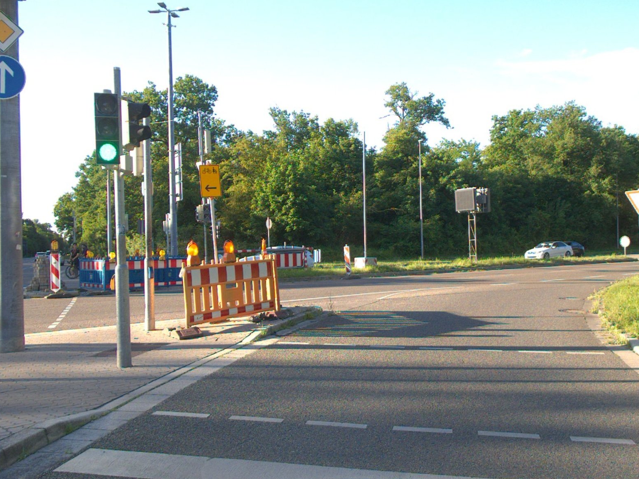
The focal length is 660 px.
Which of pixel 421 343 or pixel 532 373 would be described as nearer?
pixel 532 373

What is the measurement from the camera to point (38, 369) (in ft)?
26.0

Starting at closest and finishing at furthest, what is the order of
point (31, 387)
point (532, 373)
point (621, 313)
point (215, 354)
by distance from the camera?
1. point (31, 387)
2. point (532, 373)
3. point (215, 354)
4. point (621, 313)

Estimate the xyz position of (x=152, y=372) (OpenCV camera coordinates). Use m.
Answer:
(-1.89, 1.44, 7.56)

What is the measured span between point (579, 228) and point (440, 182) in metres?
18.5

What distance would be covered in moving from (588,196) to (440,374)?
7110 cm

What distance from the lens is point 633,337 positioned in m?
9.66

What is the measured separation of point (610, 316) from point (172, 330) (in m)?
7.84

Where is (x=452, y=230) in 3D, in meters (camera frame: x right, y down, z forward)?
(12.97, -0.88, 64.01)

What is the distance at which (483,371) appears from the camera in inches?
306

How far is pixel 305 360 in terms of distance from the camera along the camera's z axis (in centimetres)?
837

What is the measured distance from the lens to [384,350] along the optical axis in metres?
9.07

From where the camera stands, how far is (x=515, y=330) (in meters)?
11.0

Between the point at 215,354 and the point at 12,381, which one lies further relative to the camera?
the point at 215,354

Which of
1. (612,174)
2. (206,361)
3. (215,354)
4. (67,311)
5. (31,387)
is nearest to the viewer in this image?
(31,387)

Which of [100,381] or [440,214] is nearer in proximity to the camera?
[100,381]

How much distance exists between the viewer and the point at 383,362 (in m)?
8.28

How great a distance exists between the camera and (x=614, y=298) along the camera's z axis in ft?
49.1

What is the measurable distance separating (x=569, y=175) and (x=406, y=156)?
22132 mm

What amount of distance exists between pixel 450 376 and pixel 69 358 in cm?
495

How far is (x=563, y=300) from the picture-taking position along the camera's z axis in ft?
53.4

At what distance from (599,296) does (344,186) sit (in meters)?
51.1

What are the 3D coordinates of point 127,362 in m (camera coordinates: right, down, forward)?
(-2.31, 1.41, 8.04)
